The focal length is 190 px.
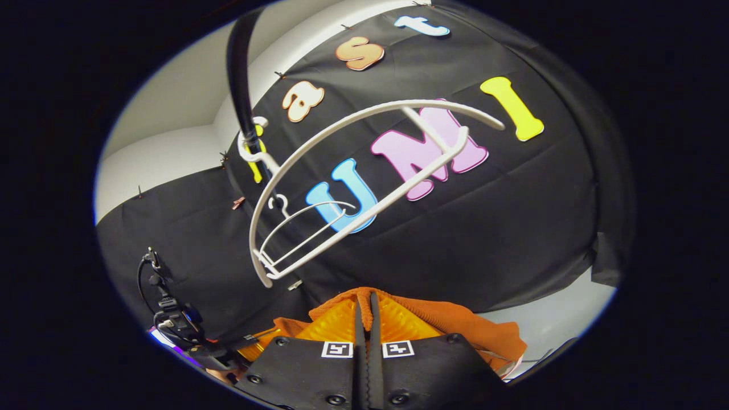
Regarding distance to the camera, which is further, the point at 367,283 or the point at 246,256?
the point at 246,256

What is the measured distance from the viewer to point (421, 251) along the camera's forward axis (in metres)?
0.68

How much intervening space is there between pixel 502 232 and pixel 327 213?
0.73m

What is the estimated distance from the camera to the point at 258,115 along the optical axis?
2.575ft

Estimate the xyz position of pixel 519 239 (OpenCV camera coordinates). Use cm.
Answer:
(60.4, 13.4, 52.4)

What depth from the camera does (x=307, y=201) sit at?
81.7 centimetres

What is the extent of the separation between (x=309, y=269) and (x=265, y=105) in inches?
43.22

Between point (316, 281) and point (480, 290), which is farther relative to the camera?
point (316, 281)

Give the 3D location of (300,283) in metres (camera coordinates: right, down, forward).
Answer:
(-0.439, 0.567, 1.079)

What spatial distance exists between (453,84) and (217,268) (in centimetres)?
164.8

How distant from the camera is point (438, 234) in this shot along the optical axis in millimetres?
637

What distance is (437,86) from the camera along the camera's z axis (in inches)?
18.64

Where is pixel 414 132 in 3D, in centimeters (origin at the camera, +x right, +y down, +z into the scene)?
(16.8, -30.0, 56.5)

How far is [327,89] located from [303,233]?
79.8 cm

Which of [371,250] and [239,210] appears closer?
[371,250]

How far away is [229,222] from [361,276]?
102.3 centimetres

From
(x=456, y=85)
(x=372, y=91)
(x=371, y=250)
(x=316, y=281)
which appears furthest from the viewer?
(x=316, y=281)

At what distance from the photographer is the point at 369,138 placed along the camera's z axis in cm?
63.2

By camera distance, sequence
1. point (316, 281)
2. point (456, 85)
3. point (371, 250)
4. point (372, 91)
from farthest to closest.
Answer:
point (316, 281), point (371, 250), point (372, 91), point (456, 85)

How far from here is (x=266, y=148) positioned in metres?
0.82

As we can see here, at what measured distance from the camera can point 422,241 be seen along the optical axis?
0.67 m

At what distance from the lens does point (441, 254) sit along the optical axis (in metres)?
0.66

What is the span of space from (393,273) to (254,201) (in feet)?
3.01
